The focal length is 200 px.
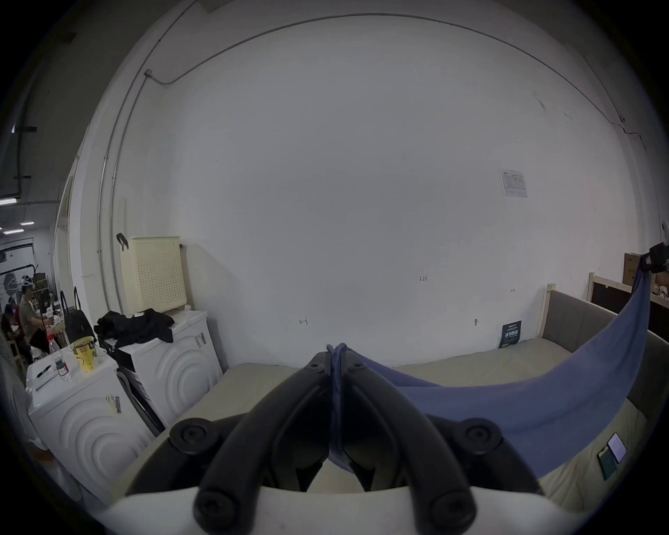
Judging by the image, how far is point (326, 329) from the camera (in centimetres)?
103.0

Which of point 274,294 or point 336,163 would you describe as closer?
point 336,163

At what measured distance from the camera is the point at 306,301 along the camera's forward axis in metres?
1.026

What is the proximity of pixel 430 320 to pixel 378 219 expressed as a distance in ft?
1.955

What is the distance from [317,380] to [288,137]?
3.854 ft

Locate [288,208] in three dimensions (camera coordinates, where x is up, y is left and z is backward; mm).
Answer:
(310, 240, -977)

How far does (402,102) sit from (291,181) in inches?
30.66

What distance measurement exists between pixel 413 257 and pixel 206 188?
4.249 feet

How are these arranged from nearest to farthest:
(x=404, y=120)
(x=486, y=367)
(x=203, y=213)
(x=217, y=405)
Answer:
(x=217, y=405) → (x=486, y=367) → (x=404, y=120) → (x=203, y=213)

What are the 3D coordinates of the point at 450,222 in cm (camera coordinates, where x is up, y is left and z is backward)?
(23.3, -58.6, -87.6)

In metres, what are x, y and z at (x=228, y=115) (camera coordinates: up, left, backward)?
(1.030, 0.715, -0.945)

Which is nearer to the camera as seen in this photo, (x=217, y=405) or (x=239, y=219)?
(x=217, y=405)

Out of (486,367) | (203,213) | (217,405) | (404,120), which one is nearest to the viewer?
(217,405)

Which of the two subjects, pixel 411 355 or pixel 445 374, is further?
pixel 411 355

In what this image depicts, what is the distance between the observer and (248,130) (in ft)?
3.098

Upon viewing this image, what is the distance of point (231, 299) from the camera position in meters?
1.097

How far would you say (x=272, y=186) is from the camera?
0.973 m

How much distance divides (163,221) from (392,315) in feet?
5.699

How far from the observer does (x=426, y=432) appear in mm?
42

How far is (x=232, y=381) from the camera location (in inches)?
33.04

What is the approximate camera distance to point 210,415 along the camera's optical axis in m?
0.579

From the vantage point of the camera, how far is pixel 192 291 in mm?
1142

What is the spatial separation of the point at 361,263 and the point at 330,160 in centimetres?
55.0
